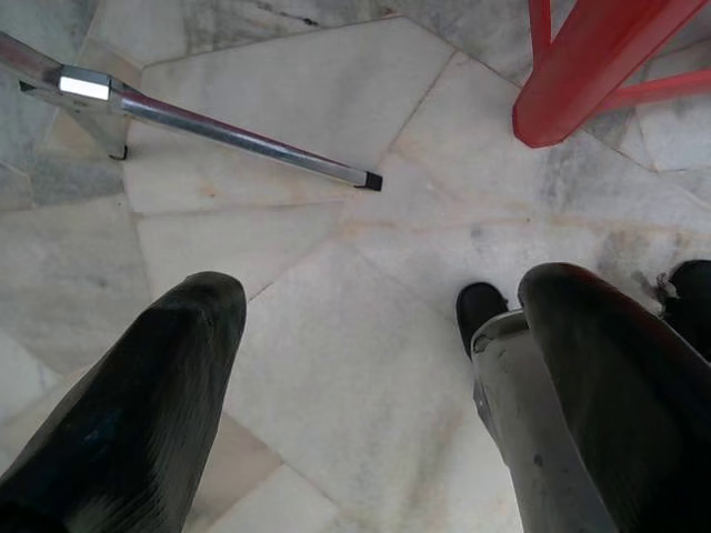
[request] Do you think the marble floor at x=334, y=279 or the metal bar at x=212, y=123 is closer to the camera?
[reply] Going with the metal bar.
[request] Is point x=241, y=178 less than 40 centimeters from the camera? Reply YES or NO.
[reply] NO.
[request] Please report the distance between the lens and point x=230, y=241. Give it in cm.
[reply] Somewhere near 67.5 centimeters.
[request] If I'm looking through this camera, how far away is point x=4, y=449 in cm?
[reply] The depth is 75.3 centimeters.
[request] Which would the camera see as farther away: point x=77, y=305 or point x=542, y=202?
[reply] Probably point x=77, y=305.
[request] How far into the scene is point x=354, y=313, counting from the camera in cm?
[reply] I'd estimate 65.2 centimeters.
[request] What is the distance between the camera and point x=268, y=354 in cm?
[reply] Maybe 67.1 centimeters.
